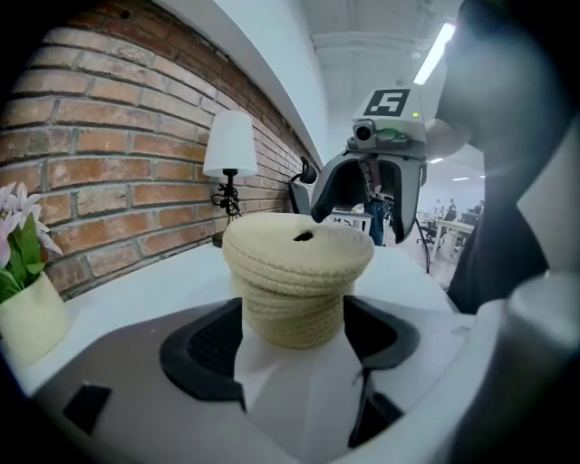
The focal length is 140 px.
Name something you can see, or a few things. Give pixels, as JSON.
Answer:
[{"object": "lid", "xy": [296, 254]}]

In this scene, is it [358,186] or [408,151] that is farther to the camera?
[358,186]

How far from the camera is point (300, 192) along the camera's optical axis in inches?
40.95

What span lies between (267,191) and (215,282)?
2.138 ft

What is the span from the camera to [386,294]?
19.4 cm

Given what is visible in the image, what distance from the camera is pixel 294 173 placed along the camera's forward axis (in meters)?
1.194

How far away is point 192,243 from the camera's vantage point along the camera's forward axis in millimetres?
364

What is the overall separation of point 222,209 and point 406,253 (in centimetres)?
65.3

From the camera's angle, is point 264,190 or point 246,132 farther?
point 264,190

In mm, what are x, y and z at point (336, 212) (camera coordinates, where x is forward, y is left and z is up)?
(1632, -547, 226)

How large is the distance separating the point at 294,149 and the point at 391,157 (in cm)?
118.9

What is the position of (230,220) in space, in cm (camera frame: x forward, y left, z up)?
(40.2, 19.1, 3.1)

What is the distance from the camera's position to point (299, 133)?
3.326 feet

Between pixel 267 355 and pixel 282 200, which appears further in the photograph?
pixel 282 200

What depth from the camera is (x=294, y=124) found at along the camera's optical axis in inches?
34.05

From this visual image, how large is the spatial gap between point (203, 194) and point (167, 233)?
0.164 meters

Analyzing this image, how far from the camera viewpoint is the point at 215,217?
0.444 m

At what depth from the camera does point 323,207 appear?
6.38 inches
